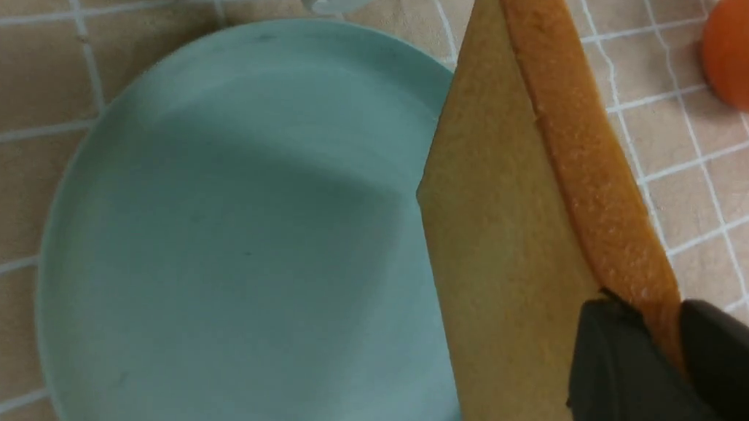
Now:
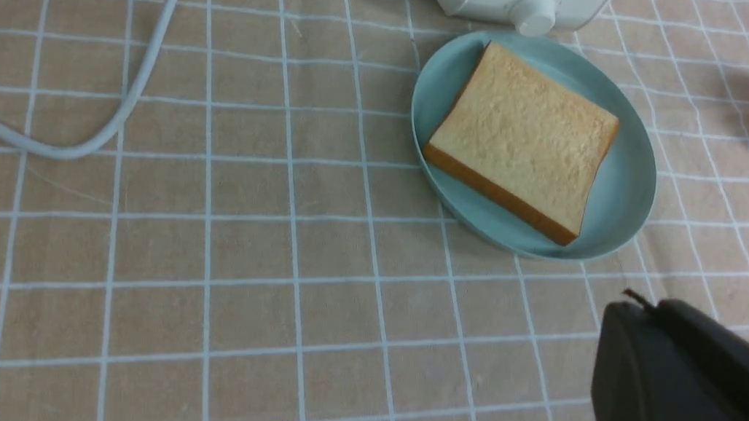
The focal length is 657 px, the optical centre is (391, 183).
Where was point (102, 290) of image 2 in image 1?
out of view
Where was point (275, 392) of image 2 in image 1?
out of view
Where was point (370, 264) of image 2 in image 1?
out of view
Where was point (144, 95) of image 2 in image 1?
out of view
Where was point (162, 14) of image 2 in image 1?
out of view
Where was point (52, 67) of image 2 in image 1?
out of view
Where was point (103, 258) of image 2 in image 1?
out of view
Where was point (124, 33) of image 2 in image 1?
out of view
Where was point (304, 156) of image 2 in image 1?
out of view
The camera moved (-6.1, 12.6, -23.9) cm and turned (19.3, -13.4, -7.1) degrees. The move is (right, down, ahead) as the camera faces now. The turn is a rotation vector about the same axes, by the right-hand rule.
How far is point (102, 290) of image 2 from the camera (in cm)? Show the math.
In image 1: out of view, so can't triangulate
Estimated depth ≈ 34.0 cm
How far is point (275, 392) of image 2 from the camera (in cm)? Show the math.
In image 1: out of view, so can't triangulate
Estimated depth ≈ 33.7 cm
